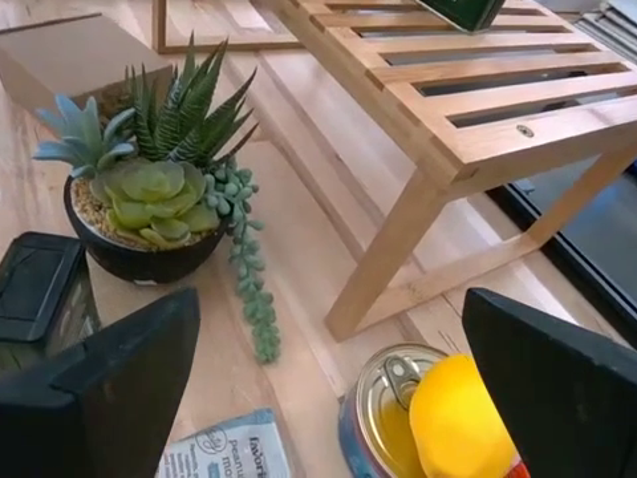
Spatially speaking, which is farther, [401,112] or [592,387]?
[401,112]

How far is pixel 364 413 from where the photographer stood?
23.7cm

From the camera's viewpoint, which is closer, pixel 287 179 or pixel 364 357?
pixel 364 357

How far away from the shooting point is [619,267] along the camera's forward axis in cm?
199.0

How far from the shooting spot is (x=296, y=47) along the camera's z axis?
1.861 ft

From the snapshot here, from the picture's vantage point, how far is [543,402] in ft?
0.267

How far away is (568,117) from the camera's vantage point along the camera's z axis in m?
0.245

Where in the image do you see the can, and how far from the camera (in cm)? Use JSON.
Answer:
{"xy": [384, 397], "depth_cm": 24.6}

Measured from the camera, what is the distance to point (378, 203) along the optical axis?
0.419m

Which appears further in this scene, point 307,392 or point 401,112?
point 307,392

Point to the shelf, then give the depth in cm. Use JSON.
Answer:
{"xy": [496, 98], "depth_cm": 23.5}

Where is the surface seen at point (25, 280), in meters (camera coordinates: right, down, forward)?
(-0.131, 0.019, 0.184)

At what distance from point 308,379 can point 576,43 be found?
0.324 m

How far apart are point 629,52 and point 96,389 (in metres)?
1.243

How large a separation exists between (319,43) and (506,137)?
0.363 ft

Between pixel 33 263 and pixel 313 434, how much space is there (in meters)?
0.183

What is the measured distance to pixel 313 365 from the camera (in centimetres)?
29.2

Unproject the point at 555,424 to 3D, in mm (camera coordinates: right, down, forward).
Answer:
(42, 33, 78)

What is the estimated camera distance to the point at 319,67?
0.556 m
